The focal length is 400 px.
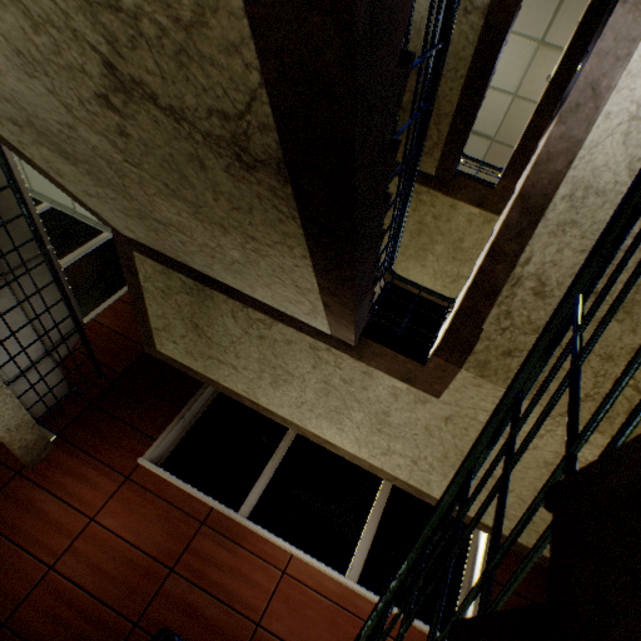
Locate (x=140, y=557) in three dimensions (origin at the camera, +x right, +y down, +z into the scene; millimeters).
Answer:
(-1806, 2396, 3918)

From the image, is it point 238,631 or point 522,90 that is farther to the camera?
point 522,90

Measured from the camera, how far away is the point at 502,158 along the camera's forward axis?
10120 millimetres

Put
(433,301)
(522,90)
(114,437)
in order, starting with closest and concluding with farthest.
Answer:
(114,437)
(433,301)
(522,90)

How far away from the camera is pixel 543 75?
28.9ft

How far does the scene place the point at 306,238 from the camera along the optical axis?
168cm

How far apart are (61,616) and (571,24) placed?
1210cm

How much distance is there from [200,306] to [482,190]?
164 inches

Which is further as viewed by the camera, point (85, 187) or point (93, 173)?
point (85, 187)

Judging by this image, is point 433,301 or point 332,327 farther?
point 433,301

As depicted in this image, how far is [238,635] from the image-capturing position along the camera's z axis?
11.9ft

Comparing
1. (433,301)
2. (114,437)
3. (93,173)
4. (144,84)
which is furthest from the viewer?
(433,301)

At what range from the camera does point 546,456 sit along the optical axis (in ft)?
11.0

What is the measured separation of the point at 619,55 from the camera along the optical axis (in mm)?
2588

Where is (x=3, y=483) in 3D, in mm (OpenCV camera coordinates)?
(-3357, 1741, 4167)

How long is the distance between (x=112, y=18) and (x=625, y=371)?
1362mm

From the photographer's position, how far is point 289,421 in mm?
4986

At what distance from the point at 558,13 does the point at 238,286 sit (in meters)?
9.10

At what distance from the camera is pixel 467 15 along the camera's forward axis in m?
3.65

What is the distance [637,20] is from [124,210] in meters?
3.52

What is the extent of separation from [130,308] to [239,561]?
152 inches

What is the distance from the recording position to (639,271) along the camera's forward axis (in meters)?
0.91

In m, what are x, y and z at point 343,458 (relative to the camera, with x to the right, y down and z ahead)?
(0.30, 1.82, 5.15)
